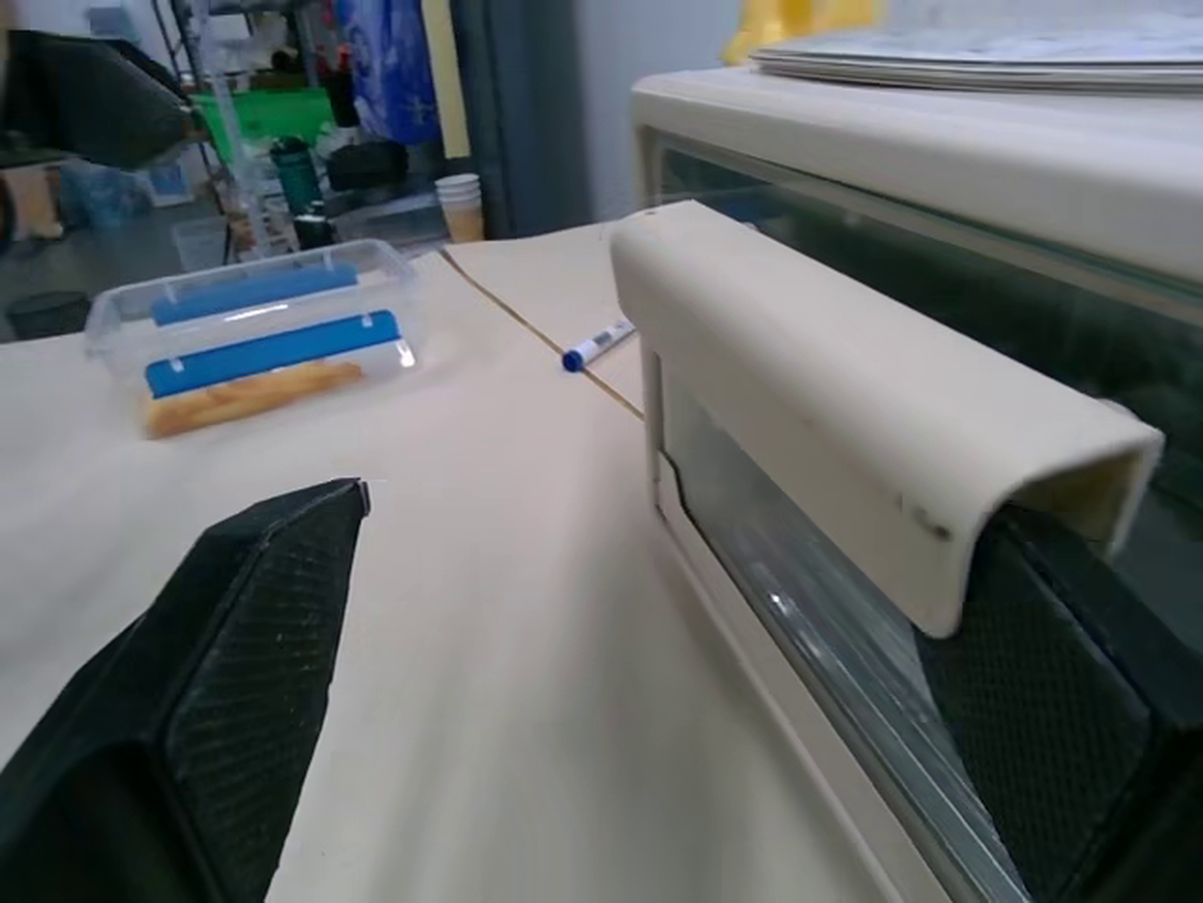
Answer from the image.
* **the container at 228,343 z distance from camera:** 17.2 inches
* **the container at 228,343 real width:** 7.0 inches
